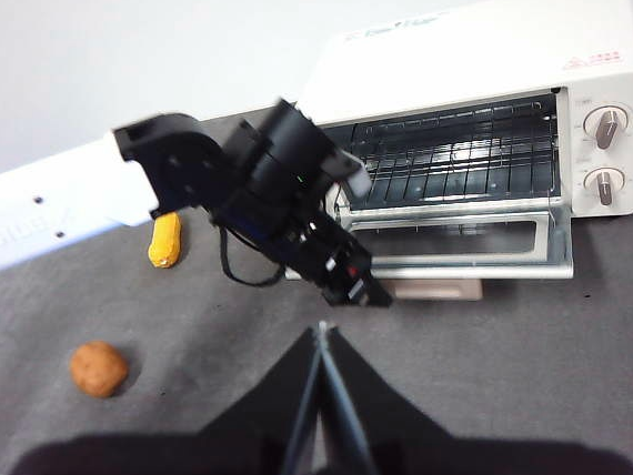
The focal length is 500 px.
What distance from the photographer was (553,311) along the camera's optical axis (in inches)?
20.51

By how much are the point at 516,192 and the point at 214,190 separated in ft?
1.210

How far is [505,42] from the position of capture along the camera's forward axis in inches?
20.76

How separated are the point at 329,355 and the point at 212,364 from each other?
557mm

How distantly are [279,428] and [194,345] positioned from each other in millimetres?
618

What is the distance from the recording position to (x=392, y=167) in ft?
2.352

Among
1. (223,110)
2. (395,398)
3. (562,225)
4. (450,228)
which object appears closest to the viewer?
(395,398)

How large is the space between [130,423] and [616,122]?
62.2 centimetres

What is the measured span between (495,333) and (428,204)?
176 mm

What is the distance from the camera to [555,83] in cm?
45.3

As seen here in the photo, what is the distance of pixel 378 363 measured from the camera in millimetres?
552

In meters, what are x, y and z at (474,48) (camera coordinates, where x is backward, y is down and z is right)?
(-0.542, -0.205, 0.171)

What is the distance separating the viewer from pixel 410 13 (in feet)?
2.790

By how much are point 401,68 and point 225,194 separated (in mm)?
293

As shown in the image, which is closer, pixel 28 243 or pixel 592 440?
pixel 28 243

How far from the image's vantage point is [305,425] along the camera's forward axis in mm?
95

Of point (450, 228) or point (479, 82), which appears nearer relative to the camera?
point (479, 82)

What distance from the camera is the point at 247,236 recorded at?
420 millimetres

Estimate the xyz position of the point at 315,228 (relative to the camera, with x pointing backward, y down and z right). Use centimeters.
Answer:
(-43.9, -0.8, 0.0)

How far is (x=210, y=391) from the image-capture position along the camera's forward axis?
0.607 metres

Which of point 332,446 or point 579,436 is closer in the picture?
point 332,446

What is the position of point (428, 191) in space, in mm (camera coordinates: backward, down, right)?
(-659, -61, 147)

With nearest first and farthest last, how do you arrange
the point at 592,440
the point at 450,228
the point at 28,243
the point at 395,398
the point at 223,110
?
the point at 395,398 → the point at 28,243 → the point at 592,440 → the point at 450,228 → the point at 223,110
